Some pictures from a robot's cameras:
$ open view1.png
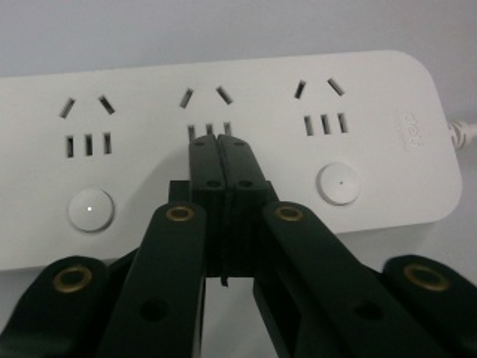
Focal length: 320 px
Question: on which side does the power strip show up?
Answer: Left

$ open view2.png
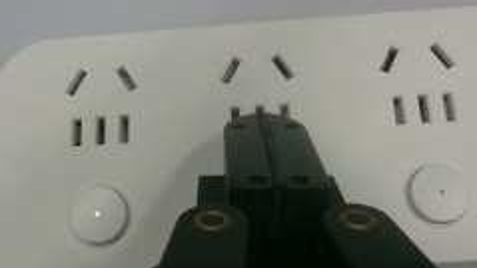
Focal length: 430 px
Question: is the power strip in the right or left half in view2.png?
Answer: Right

